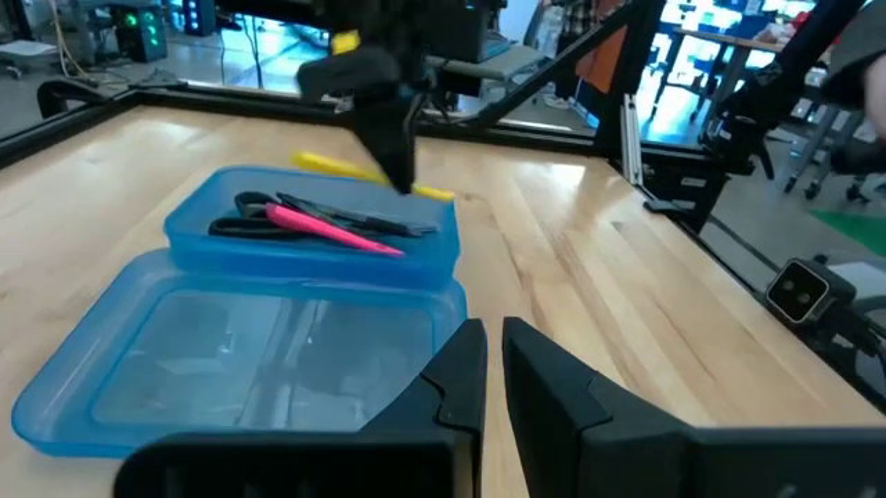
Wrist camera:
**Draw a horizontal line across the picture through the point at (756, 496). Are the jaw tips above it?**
Yes.

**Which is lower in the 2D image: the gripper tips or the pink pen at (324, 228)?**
The gripper tips are lower in the 2D image.

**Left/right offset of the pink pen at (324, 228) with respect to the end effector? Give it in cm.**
Roughly 11.1 centimetres left.

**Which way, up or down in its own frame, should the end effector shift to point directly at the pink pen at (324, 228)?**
Move down.

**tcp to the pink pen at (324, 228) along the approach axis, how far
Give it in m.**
Looks like 0.256 metres.

